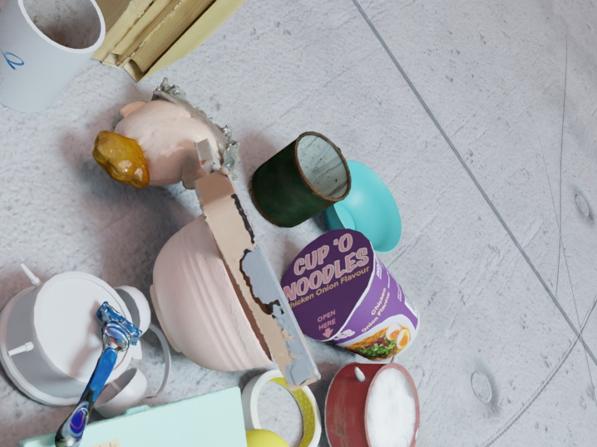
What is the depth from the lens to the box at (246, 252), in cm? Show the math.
Edges: (195, 143), (303, 386)
True size across the line of sight ≈ 24.6 cm
Size in the image = sqrt((303 - 195)^2 + (386 - 143)^2) = 266 px
Focal length ≈ 760 px
Depth = focal length * true size / size in the image = 760 * 24.6 / 266 = 70.3 cm
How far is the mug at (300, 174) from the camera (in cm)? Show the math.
Edges: (260, 214), (341, 151)
True size across the line of sight ≈ 11.6 cm
Size in the image = sqrt((341 - 260)^2 + (214 - 151)^2) = 103 px
Depth = focal length * true size / size in the image = 760 * 11.6 / 103 = 85.6 cm
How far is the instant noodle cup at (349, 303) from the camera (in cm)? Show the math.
Edges: (310, 242), (390, 359)
True size across the line of sight ≈ 15.3 cm
Size in the image = sqrt((390 - 310)^2 + (359 - 242)^2) = 142 px
Depth = focal length * true size / size in the image = 760 * 15.3 / 142 = 81.9 cm
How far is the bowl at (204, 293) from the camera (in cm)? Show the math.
Edges: (188, 223), (258, 369)
True size across the line of sight ≈ 14.7 cm
Size in the image = sqrt((258 - 188)^2 + (369 - 223)^2) = 162 px
Depth = focal length * true size / size in the image = 760 * 14.7 / 162 = 69.0 cm
